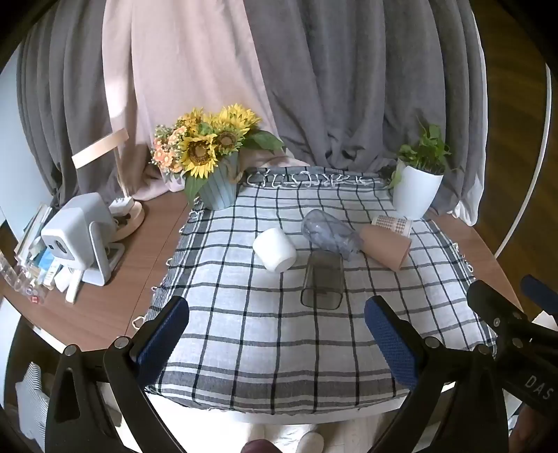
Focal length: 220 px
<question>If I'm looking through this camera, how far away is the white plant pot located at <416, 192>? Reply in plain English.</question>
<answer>0.467 m from the camera.</answer>
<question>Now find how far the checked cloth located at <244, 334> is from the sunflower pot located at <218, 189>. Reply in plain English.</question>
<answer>0.367 m or so.</answer>
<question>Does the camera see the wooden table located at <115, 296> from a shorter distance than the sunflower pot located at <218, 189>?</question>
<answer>Yes.</answer>
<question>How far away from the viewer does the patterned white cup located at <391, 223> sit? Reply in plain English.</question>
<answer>Estimated at 0.428 m.</answer>
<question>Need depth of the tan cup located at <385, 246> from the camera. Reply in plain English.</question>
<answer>Looks like 0.382 m.</answer>
